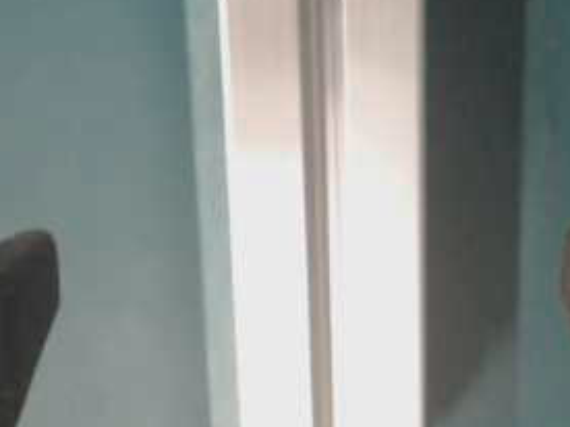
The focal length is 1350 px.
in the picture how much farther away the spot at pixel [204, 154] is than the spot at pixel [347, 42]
The distance from the camera to the spot at pixel [204, 154] exceeds that to the spot at pixel [347, 42] by 0.053 m.
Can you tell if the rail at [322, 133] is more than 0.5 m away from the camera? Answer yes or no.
No
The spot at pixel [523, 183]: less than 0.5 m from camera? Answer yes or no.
Yes
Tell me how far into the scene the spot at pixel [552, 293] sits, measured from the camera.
The depth of the spot at pixel [552, 293] is 0.264 m.
